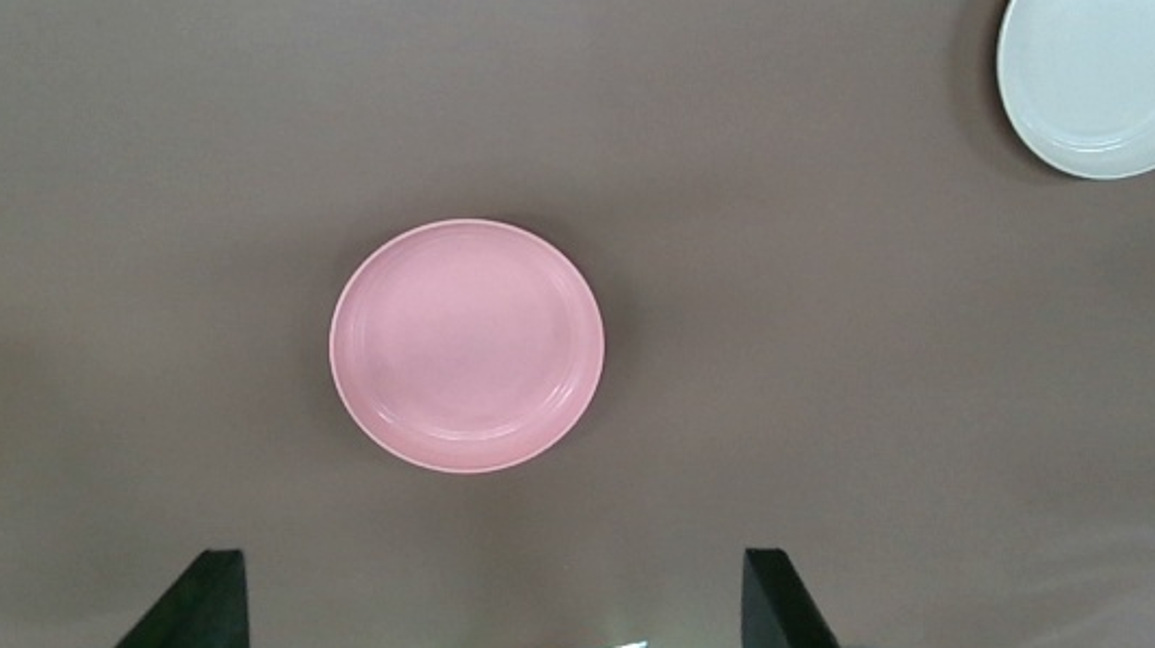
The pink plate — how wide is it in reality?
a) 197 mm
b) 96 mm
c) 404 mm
a)
